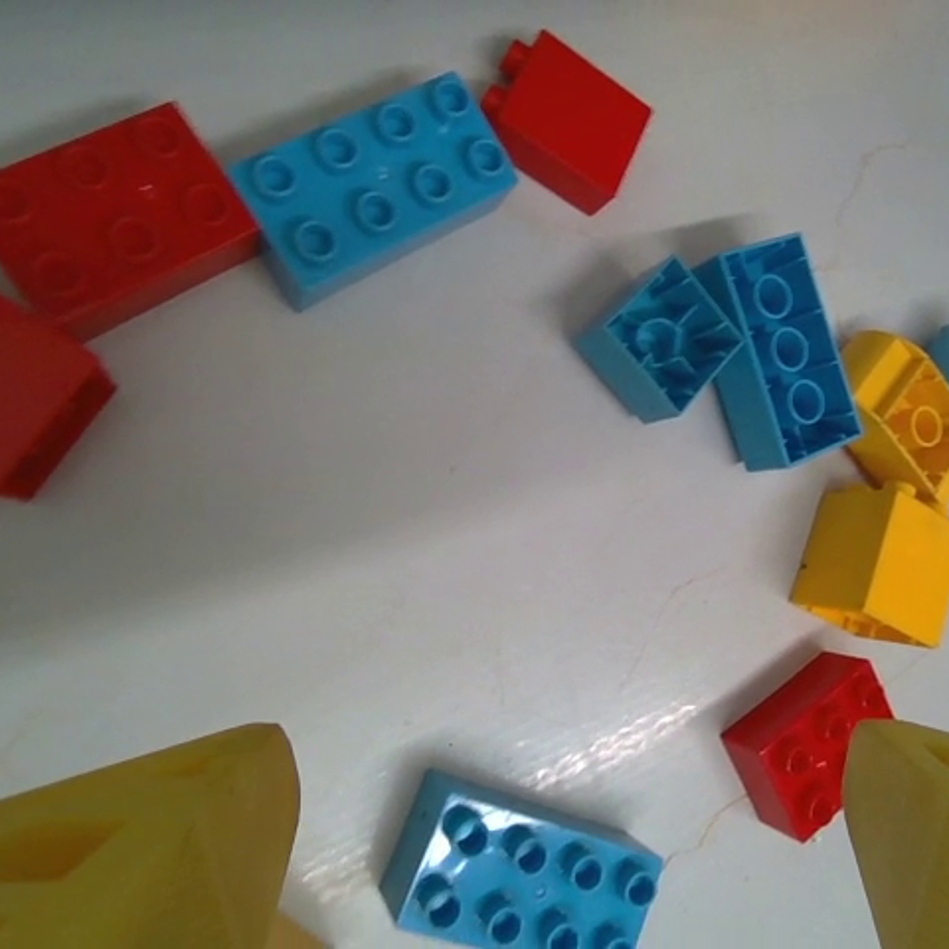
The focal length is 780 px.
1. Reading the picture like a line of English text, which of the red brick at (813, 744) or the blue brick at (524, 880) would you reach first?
The blue brick.
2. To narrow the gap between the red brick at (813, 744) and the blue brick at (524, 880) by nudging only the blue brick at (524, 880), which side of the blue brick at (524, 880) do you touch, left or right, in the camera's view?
Left.
